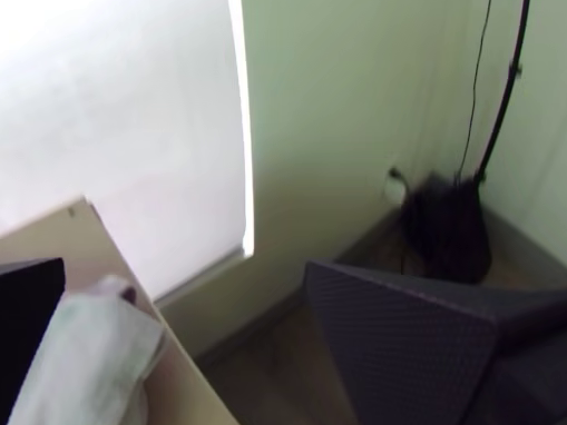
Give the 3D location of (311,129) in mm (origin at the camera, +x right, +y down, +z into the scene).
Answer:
(55, -152, 702)

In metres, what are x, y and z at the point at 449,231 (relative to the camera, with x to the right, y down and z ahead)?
(0.607, 0.081, 1.296)

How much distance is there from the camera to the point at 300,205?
0.834 meters

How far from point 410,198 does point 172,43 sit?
1.191 m

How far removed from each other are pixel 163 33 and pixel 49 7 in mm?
141

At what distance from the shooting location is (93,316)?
0.222 meters

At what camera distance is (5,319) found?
0.063 meters

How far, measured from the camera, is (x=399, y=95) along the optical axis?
876 mm

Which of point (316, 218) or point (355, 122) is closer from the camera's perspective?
point (355, 122)

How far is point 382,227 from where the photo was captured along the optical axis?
137.0cm

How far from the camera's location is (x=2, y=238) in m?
0.329

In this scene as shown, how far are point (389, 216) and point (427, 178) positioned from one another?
247 mm

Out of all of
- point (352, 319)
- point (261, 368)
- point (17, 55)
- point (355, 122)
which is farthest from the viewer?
point (261, 368)

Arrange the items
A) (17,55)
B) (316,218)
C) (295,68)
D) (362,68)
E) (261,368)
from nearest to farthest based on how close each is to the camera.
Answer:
1. (17,55)
2. (295,68)
3. (362,68)
4. (316,218)
5. (261,368)

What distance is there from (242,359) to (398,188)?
2.310 feet

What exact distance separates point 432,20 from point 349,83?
1.166 ft

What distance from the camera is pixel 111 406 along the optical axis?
0.190m

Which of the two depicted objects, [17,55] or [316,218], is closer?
[17,55]

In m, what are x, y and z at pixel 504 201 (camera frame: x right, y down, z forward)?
(0.874, -0.015, 1.317)

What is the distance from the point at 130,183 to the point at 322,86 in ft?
1.219

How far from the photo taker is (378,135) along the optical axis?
910 millimetres

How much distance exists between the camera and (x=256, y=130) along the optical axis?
60.0cm

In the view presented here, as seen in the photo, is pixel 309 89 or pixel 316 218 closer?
pixel 309 89
